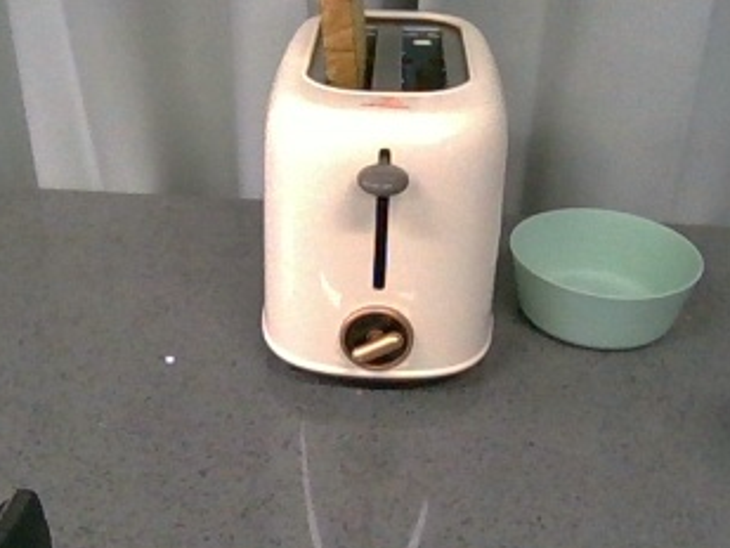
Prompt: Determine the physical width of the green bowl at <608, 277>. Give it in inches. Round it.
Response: That'd be about 5 in.

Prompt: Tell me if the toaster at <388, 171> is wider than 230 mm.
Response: No

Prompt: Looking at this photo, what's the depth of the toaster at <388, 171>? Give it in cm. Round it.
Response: Depth: 45 cm.

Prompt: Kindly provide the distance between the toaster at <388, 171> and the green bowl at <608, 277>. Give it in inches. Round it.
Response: Estimated: 10 in.

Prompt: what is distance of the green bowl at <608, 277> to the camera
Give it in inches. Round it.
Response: Maybe 26 in.

